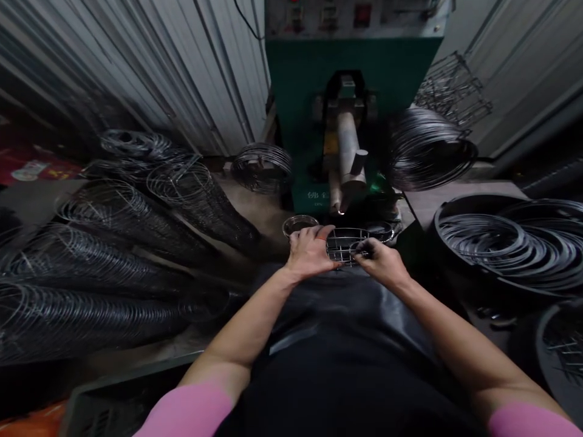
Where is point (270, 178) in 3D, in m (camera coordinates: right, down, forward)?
(-0.066, -0.170, 0.624)

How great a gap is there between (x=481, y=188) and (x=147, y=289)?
53.35 inches

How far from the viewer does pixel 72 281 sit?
1.906 ft

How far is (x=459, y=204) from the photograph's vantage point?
2.125 feet

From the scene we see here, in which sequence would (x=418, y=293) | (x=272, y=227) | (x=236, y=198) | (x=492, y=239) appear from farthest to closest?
(x=236, y=198) > (x=272, y=227) > (x=492, y=239) > (x=418, y=293)

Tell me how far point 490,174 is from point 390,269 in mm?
1755

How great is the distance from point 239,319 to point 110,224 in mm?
629

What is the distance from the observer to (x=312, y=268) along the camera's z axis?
0.327 metres

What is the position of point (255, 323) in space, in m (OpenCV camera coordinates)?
(-0.054, 0.212, 0.293)

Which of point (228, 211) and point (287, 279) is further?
point (228, 211)

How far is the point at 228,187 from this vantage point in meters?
1.485

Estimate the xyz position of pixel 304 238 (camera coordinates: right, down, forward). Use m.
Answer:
(0.024, 0.050, 0.358)

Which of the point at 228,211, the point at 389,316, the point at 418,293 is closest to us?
the point at 418,293

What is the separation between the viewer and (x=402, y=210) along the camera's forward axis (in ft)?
3.974

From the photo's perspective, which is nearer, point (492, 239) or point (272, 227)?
point (492, 239)

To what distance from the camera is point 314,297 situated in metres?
0.466

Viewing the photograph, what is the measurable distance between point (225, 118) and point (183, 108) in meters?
0.217

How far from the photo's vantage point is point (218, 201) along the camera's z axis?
28.63 inches

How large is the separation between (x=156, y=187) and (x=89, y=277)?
407mm

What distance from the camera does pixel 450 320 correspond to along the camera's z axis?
9.86 inches

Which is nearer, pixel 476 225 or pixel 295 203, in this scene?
pixel 476 225

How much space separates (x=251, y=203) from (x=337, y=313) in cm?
108.9

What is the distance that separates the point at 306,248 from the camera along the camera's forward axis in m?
0.339
